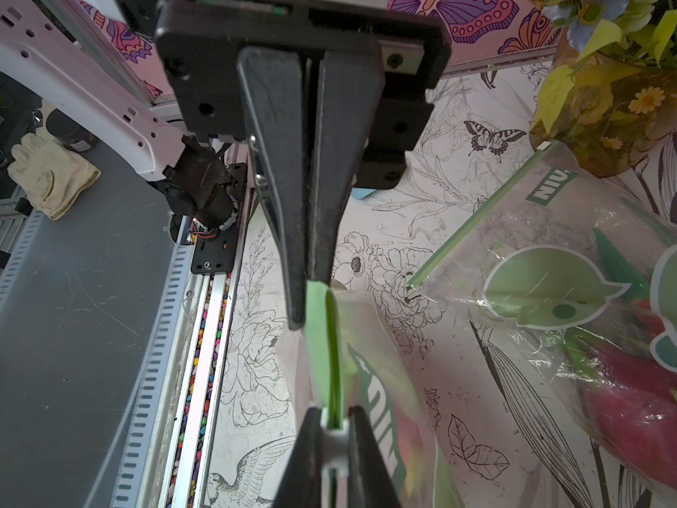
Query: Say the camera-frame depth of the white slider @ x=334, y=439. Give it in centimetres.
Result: Roughly 8.4 centimetres from the viewpoint.
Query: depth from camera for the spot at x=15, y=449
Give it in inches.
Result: The spot at x=15, y=449 sits about 17.7 inches away.
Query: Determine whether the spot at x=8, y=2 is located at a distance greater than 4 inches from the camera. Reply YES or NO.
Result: YES
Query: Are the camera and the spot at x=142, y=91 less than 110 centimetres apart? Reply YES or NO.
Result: YES
